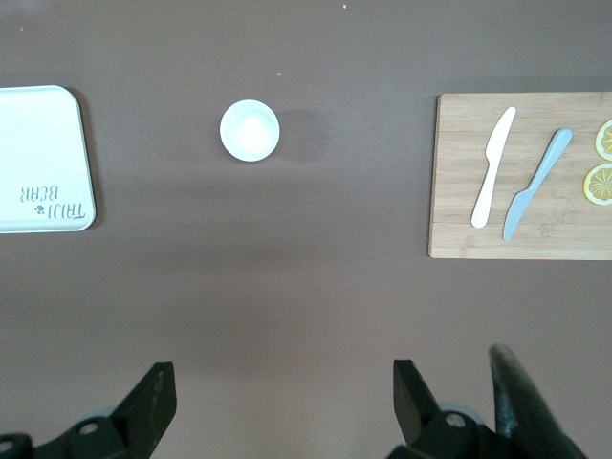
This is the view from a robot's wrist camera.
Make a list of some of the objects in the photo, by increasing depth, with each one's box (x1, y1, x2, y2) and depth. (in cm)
white cup: [220, 99, 280, 162], 48.1 cm
blue plastic knife: [503, 128, 573, 241], 51.7 cm
white plastic knife: [471, 107, 516, 229], 52.2 cm
wooden cutting board: [429, 93, 612, 260], 54.3 cm
white tray: [0, 86, 96, 233], 58.1 cm

